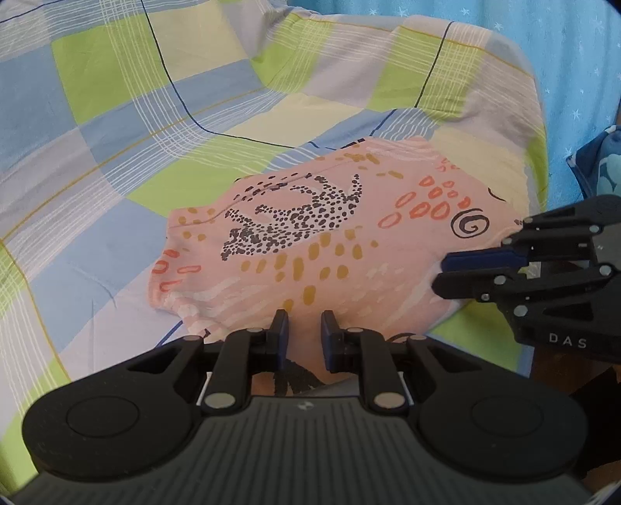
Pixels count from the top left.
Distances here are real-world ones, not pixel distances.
Between point (474, 72) and point (331, 256), the distance is 41.2cm.
The depth at point (431, 233) is 20.0cm.
The estimated depth of point (331, 256) from the camera is 19.3cm.
Depth comparison of point (474, 72) and point (540, 302): the farther is point (474, 72).
In this image, the depth of point (432, 279) is roughly 17.5cm.
The range from the camera to point (355, 192) is 23.3cm.
Point (455, 289) lies at roughly 15.9cm from the camera.
The estimated distance from point (431, 233) to point (540, 302) is 10.6cm.
